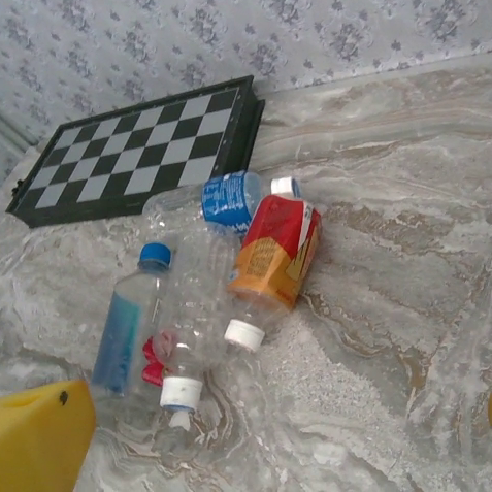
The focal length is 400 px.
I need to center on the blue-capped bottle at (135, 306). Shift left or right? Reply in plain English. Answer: To bring the tool in line with the blue-capped bottle at (135, 306), nudge it left.
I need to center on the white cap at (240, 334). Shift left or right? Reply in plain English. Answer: To bring the tool in line with the white cap at (240, 334), nudge it left.
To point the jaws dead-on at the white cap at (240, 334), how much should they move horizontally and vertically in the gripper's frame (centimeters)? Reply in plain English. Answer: To line the gripper up with the white cap at (240, 334) in its own frame, it should move 3.7 centimeters to the left and 12.9 centimeters down.
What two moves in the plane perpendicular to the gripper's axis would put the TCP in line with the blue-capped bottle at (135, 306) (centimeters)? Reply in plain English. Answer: The sideways and vertical offset from the gripper's axis to the blue-capped bottle at (135, 306) is 13.7 centimeters to the left and 13.4 centimeters down.
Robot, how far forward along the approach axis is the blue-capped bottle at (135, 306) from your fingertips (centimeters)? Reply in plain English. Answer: Counting only the direction the gripper points, the blue-capped bottle at (135, 306) is ahead of the jaw tips by 23.6 centimeters.
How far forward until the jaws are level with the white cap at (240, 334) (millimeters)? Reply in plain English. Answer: Only counting the approach direction, the white cap at (240, 334) is forward of the fingertip plane by 190 millimeters.
